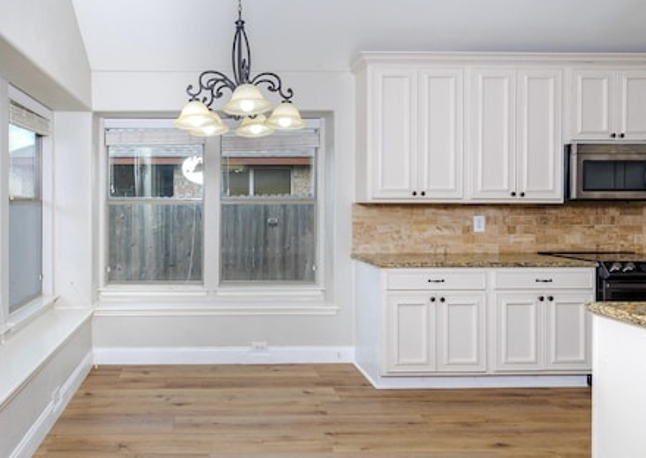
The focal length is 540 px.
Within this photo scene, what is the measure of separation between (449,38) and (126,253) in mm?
3031

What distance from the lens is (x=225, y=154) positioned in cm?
442

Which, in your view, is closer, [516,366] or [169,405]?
[169,405]

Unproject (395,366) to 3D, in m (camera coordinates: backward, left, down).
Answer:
(-3.77, -0.49, 0.94)

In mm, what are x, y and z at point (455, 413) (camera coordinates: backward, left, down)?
(-3425, -804, 1131)

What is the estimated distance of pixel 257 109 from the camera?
7.77ft

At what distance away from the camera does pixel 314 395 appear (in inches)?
142

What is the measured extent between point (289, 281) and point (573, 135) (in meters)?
2.41

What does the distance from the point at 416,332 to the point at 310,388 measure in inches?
32.4

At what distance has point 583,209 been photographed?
459cm

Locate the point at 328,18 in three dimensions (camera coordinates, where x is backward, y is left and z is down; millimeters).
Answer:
(-3858, -28, -1497)

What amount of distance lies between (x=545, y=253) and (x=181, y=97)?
10.2 feet

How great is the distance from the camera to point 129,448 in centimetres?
270

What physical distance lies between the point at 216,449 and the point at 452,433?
51.7 inches

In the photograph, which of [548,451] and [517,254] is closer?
[548,451]

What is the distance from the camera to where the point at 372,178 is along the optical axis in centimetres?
399

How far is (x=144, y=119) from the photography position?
4309 mm

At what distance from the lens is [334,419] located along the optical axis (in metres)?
3.23

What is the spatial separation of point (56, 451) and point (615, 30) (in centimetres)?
460

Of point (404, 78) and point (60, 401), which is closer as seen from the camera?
point (60, 401)

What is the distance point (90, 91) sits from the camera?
3.97m
